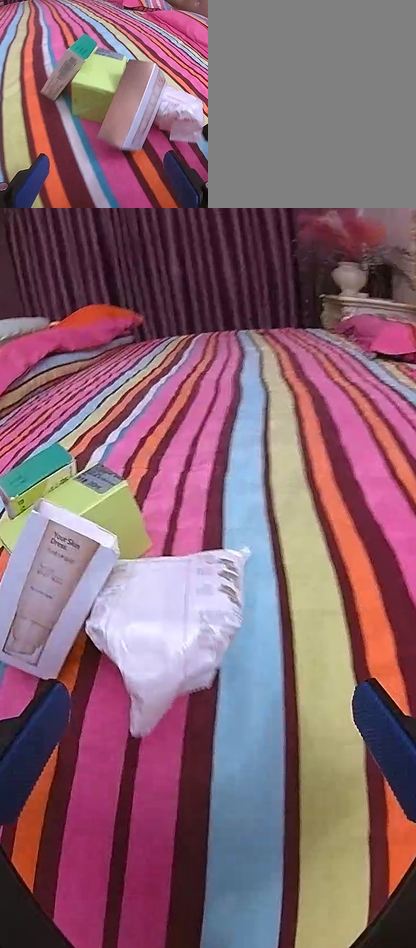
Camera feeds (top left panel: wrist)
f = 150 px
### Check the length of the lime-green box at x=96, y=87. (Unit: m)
0.097 m.

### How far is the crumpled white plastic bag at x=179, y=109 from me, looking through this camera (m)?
0.158 m.

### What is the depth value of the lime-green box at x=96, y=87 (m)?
0.156 m.

